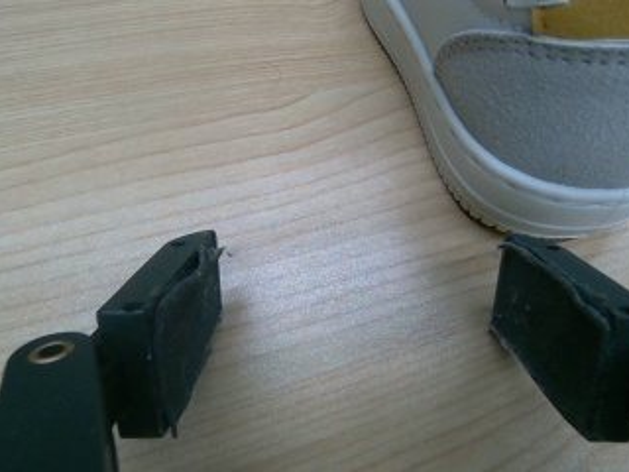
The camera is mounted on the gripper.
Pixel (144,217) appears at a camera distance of 12.1 cm.
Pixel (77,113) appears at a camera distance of 14.1 cm.
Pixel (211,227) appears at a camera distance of 11.9 cm.
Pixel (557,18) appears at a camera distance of 7.7 cm.
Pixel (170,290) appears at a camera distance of 7.0 cm.
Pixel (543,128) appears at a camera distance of 8.9 cm.
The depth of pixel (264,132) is 13.6 cm.
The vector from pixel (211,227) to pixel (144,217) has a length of 2.0 cm.
